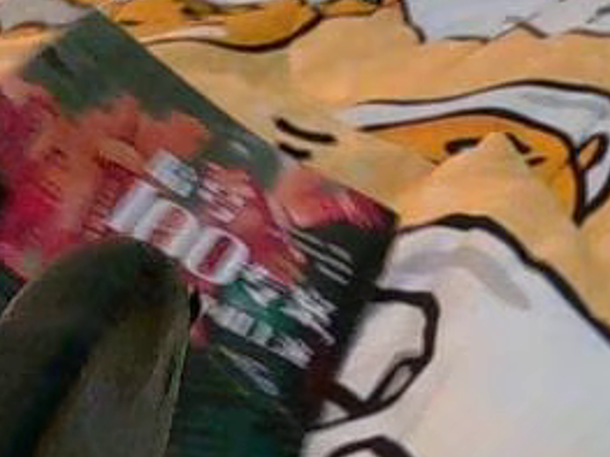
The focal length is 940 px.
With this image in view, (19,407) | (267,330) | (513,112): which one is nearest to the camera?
(19,407)

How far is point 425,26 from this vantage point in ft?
1.902

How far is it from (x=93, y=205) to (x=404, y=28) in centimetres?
32.2

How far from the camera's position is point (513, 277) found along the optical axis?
0.932 feet

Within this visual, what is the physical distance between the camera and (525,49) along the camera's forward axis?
0.526m

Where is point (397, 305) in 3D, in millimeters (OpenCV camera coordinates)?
(29, 24, 295)

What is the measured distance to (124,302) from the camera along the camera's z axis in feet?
0.295

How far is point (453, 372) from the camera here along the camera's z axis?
25.9cm

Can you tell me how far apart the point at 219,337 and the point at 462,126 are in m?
0.202

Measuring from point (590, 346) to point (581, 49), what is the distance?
0.307 m

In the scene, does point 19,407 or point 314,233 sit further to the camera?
point 314,233

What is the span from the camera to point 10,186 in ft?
0.966

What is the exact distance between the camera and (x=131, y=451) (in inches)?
3.55

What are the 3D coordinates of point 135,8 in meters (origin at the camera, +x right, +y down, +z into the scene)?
(-0.108, -0.143, 0.627)

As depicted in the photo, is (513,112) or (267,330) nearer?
(267,330)

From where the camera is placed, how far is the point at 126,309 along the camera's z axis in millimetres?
89

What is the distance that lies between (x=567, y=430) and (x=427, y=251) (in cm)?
9.6

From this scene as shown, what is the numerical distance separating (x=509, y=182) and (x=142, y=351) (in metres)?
0.286

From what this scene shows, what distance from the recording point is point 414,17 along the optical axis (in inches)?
23.37

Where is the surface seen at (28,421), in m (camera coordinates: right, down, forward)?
(-0.019, 0.014, 0.070)

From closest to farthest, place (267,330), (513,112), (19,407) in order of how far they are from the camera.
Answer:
(19,407) → (267,330) → (513,112)

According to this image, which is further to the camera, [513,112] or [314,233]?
[513,112]

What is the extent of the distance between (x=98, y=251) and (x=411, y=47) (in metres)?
0.474
